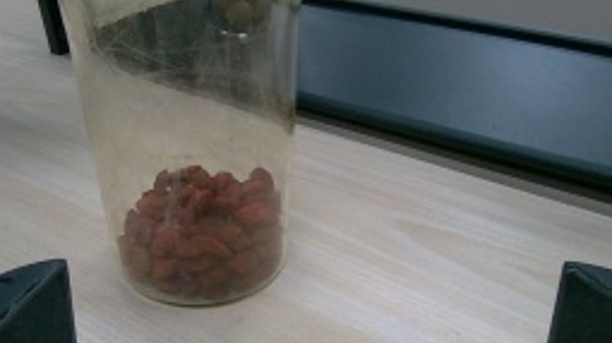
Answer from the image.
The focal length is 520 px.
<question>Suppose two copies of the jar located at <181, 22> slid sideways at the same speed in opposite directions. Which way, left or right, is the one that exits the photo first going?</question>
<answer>left</answer>
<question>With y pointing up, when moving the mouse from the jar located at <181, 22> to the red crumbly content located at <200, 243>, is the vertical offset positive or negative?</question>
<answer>negative</answer>
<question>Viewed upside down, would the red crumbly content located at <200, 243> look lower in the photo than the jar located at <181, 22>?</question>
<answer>no</answer>
